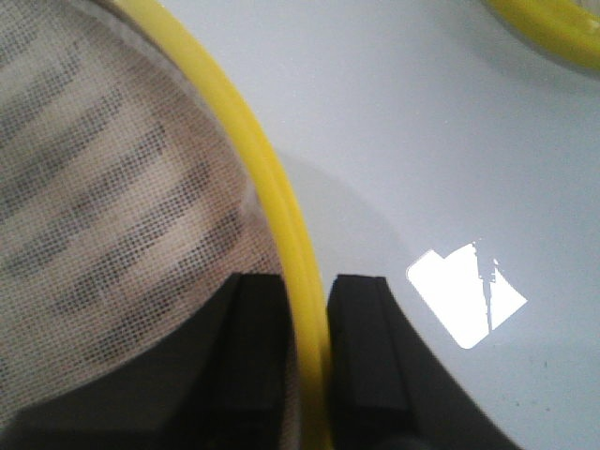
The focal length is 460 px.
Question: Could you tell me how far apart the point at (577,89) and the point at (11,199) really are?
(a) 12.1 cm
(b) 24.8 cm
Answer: b

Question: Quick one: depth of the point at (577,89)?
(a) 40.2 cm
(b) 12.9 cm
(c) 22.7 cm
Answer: c

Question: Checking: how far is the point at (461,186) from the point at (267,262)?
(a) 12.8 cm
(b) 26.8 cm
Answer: a

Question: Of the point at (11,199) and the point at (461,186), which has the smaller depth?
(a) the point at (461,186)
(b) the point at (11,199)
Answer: b

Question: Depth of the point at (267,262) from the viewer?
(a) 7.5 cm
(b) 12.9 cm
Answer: b

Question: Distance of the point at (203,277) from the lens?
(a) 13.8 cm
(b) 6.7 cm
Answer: a

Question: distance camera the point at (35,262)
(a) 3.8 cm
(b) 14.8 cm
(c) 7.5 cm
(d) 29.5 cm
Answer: b

